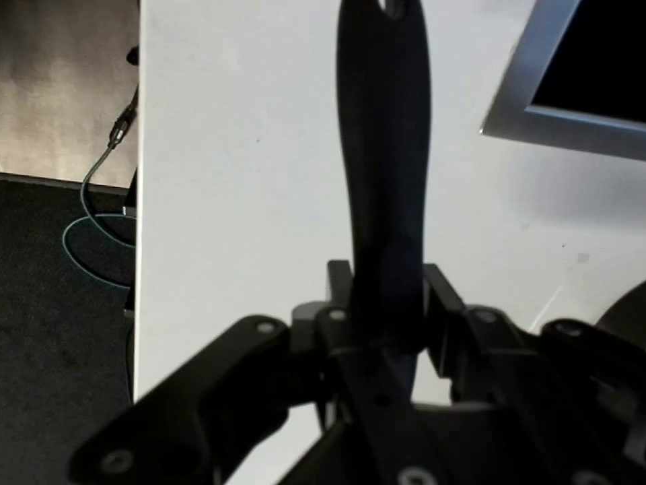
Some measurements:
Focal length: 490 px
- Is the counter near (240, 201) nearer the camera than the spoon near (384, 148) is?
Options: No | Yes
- No
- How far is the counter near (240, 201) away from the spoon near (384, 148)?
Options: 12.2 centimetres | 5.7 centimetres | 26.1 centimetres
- 12.2 centimetres
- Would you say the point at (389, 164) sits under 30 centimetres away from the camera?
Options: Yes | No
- Yes
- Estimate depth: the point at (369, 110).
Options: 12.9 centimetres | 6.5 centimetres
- 12.9 centimetres
